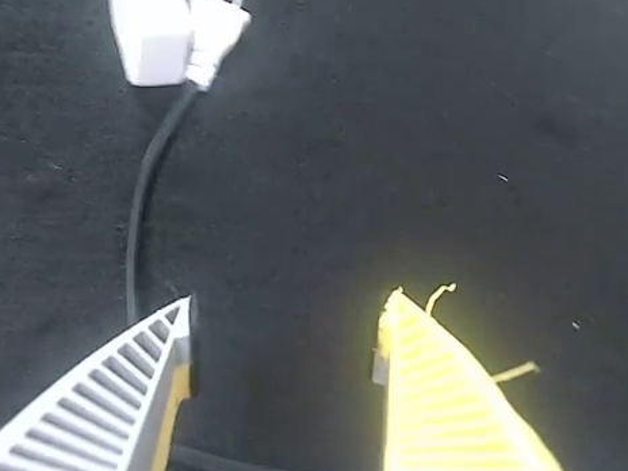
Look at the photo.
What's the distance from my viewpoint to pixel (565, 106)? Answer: 30.8 cm
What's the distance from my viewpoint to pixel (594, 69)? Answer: 33.1 cm
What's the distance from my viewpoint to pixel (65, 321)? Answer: 17.4 cm
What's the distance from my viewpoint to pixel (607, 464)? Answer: 21.9 cm
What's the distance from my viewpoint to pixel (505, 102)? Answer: 29.4 cm
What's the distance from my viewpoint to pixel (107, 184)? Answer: 20.1 cm
